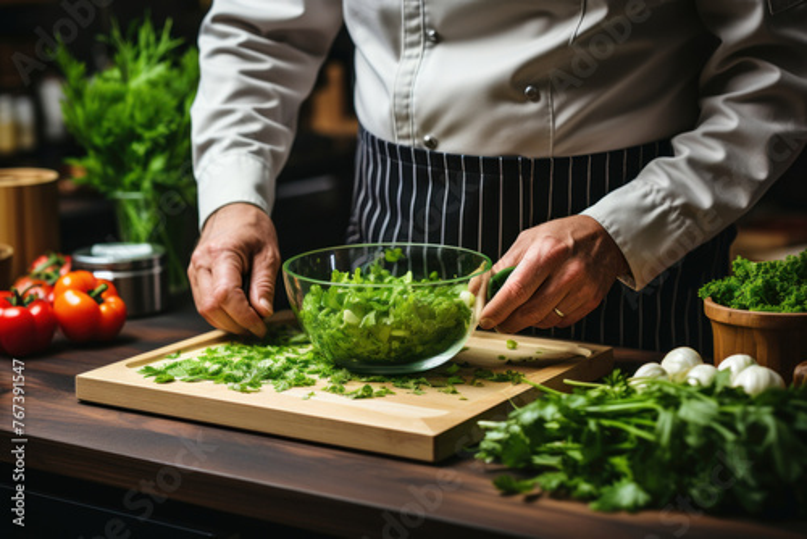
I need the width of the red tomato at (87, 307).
The red tomato at (87, 307) is approximately 0.07 m in width.

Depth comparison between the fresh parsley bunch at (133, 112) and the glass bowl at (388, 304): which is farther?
Measured from the camera, the farther of the fresh parsley bunch at (133, 112) and the glass bowl at (388, 304) is the fresh parsley bunch.

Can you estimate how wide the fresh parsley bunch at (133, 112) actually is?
The estimated width of the fresh parsley bunch at (133, 112) is 0.19 m.

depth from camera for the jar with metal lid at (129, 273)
The camera sees the jar with metal lid at (129, 273) at a depth of 1.69 m.

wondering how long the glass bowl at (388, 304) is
Tip to tip, the glass bowl at (388, 304) measures about 0.17 m.

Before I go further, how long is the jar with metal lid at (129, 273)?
The span of the jar with metal lid at (129, 273) along its longest direction is 0.10 m.

